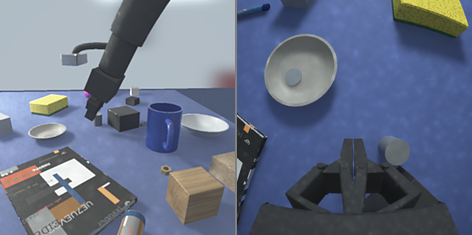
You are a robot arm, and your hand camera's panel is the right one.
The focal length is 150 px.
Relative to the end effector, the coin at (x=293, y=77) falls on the left.
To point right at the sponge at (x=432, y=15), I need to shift 0.098 meters to the right and 0.135 meters up.
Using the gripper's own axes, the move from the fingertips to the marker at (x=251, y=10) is 0.157 meters to the left, 0.163 meters up and 0.101 meters forward.
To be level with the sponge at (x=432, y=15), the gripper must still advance 0.074 meters.
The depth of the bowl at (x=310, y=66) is 0.155 meters.
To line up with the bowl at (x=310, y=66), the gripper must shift left.
